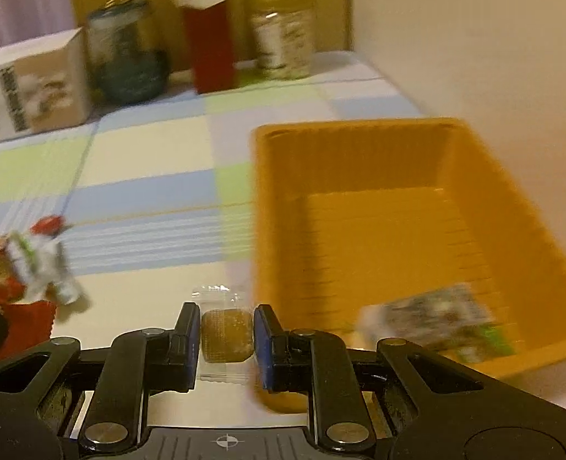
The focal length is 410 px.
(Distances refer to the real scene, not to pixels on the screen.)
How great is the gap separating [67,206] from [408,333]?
1.182 ft

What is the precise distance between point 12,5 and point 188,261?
148.9 cm

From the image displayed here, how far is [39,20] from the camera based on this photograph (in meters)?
1.217

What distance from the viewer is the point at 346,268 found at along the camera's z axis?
0.322m

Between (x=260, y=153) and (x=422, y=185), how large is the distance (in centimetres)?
17.0

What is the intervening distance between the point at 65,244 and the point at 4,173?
22.6 cm

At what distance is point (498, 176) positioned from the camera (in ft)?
0.999

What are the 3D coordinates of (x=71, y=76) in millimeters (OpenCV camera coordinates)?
(-302, -224, 514)

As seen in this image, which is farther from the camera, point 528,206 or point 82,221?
point 82,221

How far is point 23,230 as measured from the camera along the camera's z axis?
37.6 cm

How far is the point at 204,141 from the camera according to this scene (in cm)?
49.0

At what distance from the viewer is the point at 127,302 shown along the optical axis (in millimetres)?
302

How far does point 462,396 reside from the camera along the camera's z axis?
0.068 metres

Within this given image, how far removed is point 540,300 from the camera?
242 millimetres

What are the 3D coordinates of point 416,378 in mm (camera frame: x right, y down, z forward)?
(27, 29, 76)

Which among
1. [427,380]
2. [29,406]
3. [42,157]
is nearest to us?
[29,406]

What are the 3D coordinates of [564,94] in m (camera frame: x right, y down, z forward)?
(0.244, -0.109, 0.278)

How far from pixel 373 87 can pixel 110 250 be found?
45.2 cm

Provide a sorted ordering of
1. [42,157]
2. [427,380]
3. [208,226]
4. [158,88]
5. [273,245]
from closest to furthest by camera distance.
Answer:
[427,380] < [273,245] < [208,226] < [42,157] < [158,88]

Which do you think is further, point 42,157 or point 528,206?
point 42,157

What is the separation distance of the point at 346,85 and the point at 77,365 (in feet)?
1.976

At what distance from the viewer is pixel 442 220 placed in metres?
0.358

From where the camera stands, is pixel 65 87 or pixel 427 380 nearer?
pixel 427 380
